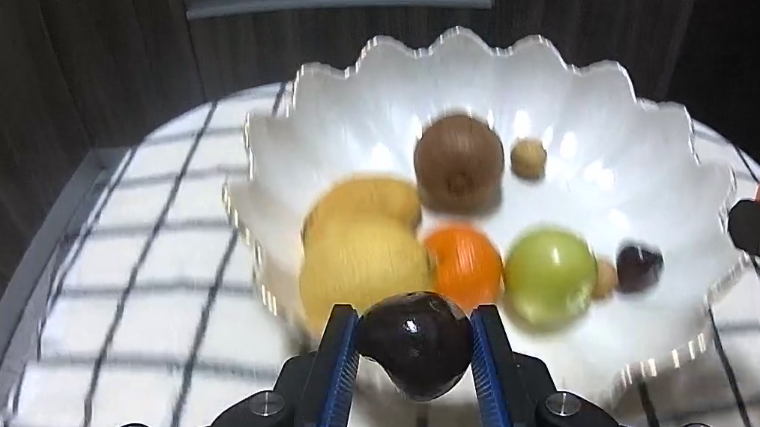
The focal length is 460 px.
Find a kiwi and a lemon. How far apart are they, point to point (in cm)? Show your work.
Kiwi: at (458, 150), depth ≈ 26.3 cm
Lemon: at (358, 261), depth ≈ 18.1 cm
Offset across the image ≈ 7.1 cm
Depth offset = 26.3 − 18.1 = 8.2 cm
Distance = √(offset across the image² + depth offset²) = √(7.1² + 8.2²) = 10.8 cm
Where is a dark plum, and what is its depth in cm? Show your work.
Pixel: (417, 335)
Edges: (379, 302), (460, 378)
Size in pixels = √((460 − 379)² + (378 − 302)²) = 111 px
Real size ≈ 2.8 cm
Depth = focal length × real size ÷ size in pixels = 460 × 2.8 ÷ 111 = 11.6 cm
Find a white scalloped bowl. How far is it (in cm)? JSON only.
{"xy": [625, 170], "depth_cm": 29.7}
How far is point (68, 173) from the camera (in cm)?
89.4
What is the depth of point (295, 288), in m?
0.20
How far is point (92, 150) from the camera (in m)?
0.99
